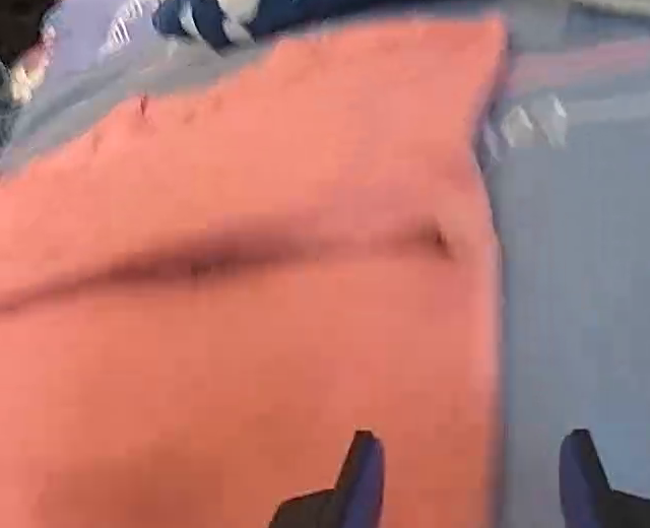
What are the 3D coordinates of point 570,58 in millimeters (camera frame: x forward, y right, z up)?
(266, 111, 98)

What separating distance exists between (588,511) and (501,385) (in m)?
0.071

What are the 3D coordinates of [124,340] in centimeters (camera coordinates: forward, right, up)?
(23.9, -8.1, -2.9)

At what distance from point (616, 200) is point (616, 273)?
0.035 metres

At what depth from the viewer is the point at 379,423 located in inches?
6.32

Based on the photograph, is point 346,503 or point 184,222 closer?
point 346,503

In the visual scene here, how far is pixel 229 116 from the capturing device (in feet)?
1.139

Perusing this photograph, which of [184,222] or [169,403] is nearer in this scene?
[169,403]

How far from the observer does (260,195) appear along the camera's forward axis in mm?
263

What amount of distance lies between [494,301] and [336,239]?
0.221 feet

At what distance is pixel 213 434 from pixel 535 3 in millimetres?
291

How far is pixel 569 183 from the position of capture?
8.06 inches

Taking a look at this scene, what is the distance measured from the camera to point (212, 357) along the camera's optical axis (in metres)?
0.208

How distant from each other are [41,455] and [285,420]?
110mm

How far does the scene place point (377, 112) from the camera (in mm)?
274

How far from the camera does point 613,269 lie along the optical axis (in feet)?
0.558

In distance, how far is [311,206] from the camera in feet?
0.789

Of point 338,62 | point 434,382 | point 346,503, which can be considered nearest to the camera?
point 346,503

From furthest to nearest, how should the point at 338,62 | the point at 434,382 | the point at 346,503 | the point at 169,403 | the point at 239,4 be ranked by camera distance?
the point at 239,4 > the point at 338,62 > the point at 169,403 > the point at 434,382 > the point at 346,503

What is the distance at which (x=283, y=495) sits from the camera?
0.157 meters

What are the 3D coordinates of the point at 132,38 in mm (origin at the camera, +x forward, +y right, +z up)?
(894, -311, 342)

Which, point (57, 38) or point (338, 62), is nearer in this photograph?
point (338, 62)

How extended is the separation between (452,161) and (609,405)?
0.110m
